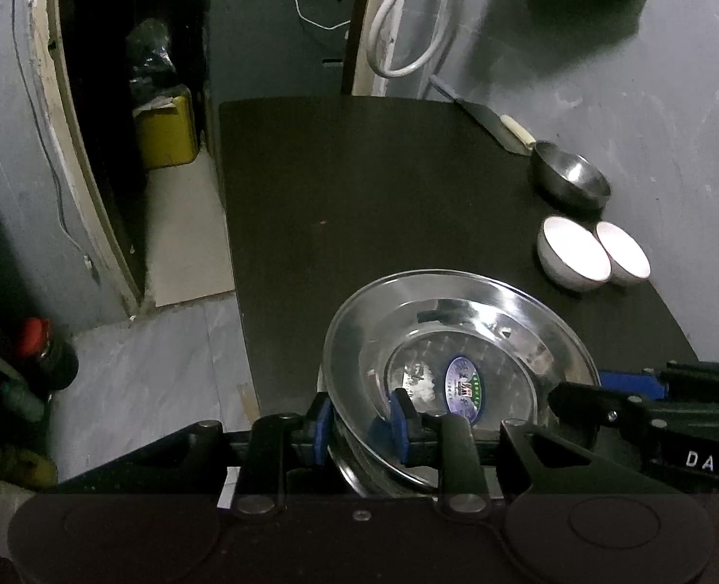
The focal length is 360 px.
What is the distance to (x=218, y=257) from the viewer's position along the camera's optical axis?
123.4 centimetres

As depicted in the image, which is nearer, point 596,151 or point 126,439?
point 596,151

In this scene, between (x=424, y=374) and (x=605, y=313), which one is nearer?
(x=424, y=374)

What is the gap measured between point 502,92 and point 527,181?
0.241 metres

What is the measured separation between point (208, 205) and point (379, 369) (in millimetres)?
1431

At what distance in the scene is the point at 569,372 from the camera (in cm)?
18.2

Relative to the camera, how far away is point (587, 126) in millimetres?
411

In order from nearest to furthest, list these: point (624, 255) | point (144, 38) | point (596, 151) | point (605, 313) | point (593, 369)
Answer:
point (593, 369) < point (605, 313) < point (624, 255) < point (596, 151) < point (144, 38)

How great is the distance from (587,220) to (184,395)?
1.028 meters

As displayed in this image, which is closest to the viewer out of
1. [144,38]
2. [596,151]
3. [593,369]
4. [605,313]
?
[593,369]

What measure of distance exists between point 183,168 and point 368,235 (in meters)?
1.593

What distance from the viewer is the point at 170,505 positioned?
51mm

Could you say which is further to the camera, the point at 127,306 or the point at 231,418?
the point at 127,306

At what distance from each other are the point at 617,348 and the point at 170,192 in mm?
1665

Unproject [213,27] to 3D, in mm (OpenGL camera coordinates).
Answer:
(-418, 769, -765)

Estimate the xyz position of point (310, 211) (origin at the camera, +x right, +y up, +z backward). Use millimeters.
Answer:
(-45, 74, -327)

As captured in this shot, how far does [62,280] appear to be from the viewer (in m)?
0.786

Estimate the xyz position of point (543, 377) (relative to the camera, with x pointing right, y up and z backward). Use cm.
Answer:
(11.0, -5.0, -19.1)

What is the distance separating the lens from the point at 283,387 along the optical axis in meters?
0.220

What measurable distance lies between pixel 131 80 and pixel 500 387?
1.659 metres

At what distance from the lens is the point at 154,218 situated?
1.311 m

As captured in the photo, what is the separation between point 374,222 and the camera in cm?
33.2

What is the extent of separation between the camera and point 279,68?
959 mm
